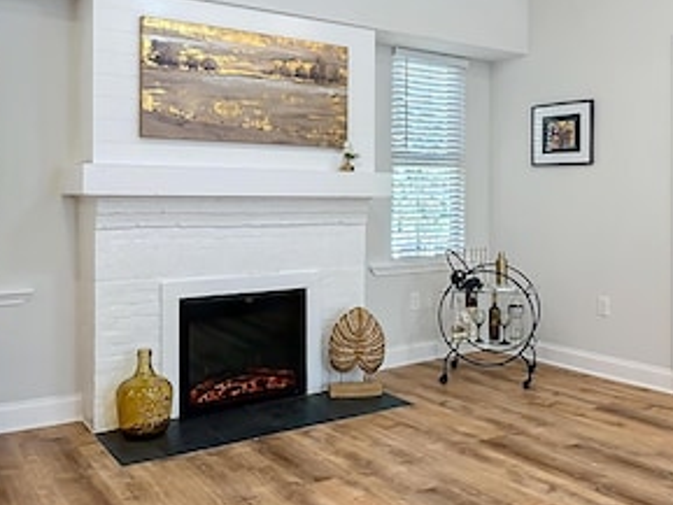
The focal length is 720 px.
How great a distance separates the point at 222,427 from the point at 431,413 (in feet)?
3.76

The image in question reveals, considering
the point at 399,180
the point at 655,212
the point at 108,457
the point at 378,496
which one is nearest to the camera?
the point at 378,496

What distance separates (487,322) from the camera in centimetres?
530

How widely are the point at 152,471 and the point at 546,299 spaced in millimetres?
3009

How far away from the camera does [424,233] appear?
211 inches

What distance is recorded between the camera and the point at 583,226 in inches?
192

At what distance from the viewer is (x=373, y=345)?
4.50 meters

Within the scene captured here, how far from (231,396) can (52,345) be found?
100cm

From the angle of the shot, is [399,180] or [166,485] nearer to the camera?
[166,485]

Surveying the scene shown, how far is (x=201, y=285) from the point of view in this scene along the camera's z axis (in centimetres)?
416

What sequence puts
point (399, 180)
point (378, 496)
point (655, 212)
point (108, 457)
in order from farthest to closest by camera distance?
1. point (399, 180)
2. point (655, 212)
3. point (108, 457)
4. point (378, 496)

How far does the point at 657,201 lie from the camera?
4.39 m

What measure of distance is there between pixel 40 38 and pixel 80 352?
1685 mm

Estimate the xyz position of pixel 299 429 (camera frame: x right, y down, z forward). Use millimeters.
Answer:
(-178, 910, 3881)

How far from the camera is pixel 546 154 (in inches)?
200

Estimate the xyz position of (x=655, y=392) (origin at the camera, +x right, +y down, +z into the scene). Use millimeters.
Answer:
(1985, 858, 4418)

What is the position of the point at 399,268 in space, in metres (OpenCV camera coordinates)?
(0.47, 0.11, 5.19)

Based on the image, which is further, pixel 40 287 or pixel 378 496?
pixel 40 287

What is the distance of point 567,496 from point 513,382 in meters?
1.80

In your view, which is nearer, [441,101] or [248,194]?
[248,194]

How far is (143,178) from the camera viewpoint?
3812 mm

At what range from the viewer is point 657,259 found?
4415mm

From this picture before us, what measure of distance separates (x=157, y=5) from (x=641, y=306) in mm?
3418
